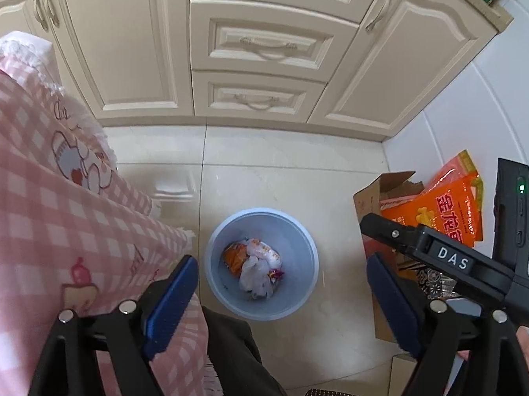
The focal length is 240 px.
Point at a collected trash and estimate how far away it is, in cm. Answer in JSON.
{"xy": [252, 261], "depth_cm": 68.9}
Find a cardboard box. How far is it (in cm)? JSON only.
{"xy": [392, 185], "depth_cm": 84.9}
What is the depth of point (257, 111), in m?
0.799
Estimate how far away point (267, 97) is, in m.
0.736
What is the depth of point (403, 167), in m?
0.928
